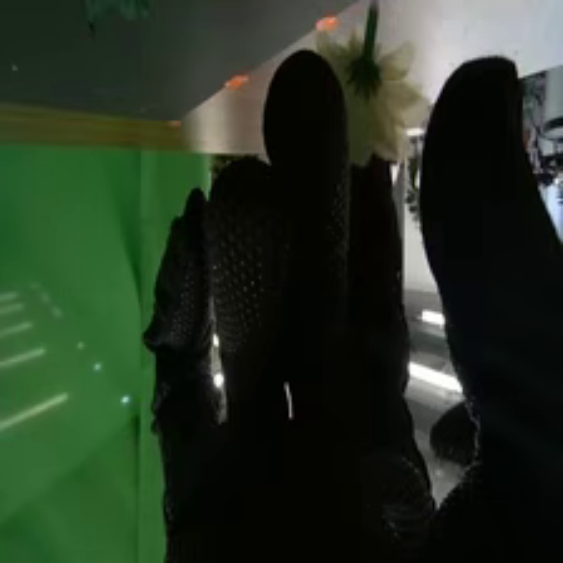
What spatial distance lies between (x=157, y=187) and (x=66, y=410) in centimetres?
59.0

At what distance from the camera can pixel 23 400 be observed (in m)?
0.94

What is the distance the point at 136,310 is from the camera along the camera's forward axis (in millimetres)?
1220

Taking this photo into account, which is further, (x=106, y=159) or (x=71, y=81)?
(x=106, y=159)

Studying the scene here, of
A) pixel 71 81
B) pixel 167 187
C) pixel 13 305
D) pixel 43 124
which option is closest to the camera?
pixel 71 81

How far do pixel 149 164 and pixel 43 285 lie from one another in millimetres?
452

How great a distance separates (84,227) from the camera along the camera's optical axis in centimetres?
105.8

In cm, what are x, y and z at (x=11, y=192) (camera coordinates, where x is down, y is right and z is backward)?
(-15.6, -86.8, -89.7)

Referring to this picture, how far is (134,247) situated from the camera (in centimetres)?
120.5

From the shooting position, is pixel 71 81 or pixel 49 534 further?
pixel 49 534

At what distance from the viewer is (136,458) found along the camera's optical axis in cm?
123.7

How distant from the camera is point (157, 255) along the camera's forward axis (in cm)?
124.9

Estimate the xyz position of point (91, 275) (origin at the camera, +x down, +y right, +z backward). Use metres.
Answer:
(-0.009, -0.740, -1.083)

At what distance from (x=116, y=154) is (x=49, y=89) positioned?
106.8 centimetres

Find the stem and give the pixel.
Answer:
[370,28]

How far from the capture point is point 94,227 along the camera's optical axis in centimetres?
108.5

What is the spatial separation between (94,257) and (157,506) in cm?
67.7

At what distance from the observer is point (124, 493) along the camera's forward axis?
3.932ft
